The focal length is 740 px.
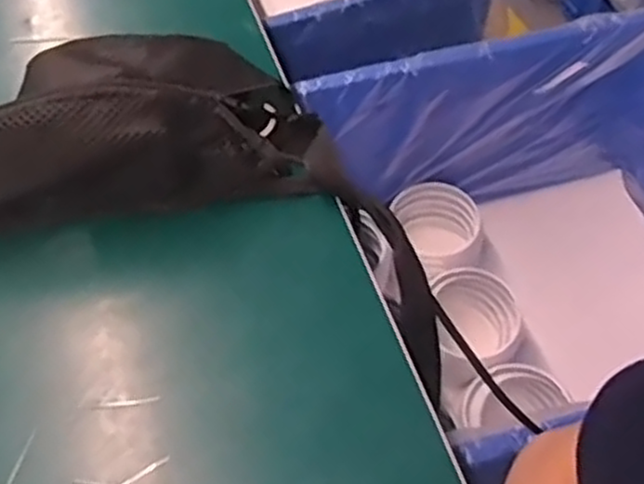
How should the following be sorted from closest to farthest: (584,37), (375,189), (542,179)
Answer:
(584,37) → (375,189) → (542,179)

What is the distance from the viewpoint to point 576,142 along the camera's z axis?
968 mm

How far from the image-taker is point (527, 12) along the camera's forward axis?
1.843 m

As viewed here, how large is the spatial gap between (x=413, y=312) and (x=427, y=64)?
1.249ft

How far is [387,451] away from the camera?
0.387m

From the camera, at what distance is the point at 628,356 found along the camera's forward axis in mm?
923

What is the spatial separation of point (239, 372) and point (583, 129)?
0.677m

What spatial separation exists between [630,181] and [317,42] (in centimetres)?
49.0

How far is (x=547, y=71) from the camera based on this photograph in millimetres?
836

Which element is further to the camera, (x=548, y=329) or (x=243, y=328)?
(x=548, y=329)

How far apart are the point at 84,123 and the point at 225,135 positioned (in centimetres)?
8.6

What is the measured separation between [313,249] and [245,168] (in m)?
0.066

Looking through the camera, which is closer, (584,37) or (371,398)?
(371,398)

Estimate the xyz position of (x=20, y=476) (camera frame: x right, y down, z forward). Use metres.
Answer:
(-0.156, 0.120, 0.380)

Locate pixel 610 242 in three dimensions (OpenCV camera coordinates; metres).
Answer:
(0.374, -0.001, 1.002)

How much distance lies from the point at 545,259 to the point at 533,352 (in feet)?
0.428

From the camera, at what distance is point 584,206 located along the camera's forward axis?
102.1 cm

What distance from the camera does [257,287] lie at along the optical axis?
1.465 feet

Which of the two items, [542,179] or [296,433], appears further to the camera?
[542,179]

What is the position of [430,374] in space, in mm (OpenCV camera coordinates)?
(71, 87, 504)

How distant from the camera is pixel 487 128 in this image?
0.888m

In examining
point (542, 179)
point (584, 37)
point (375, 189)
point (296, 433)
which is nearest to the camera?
point (296, 433)

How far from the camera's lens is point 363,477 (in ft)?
1.246
